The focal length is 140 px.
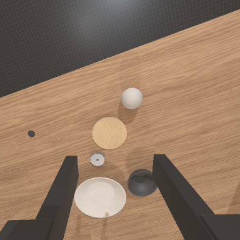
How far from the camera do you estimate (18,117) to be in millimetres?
347

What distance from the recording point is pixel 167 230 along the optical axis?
527 millimetres

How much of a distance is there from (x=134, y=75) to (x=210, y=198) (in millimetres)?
479

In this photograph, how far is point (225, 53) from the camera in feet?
1.169

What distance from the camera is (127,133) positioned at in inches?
15.48

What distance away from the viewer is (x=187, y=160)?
440 millimetres

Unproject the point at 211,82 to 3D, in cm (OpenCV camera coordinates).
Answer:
(22.6, -9.4, 37.4)

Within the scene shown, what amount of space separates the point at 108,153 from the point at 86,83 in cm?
20.5

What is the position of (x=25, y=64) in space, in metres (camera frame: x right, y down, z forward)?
(-0.699, -0.407, 0.964)

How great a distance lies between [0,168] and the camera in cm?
38.6

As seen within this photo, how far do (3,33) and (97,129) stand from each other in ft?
3.598

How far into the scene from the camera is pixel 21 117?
13.68 inches

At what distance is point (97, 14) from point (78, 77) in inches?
33.44

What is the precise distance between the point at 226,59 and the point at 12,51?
122.2 cm

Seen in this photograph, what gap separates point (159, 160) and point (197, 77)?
0.326 metres

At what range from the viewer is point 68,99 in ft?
1.139

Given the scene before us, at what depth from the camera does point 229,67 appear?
1.207ft

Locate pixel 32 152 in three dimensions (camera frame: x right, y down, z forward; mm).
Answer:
(-253, 93, 381)
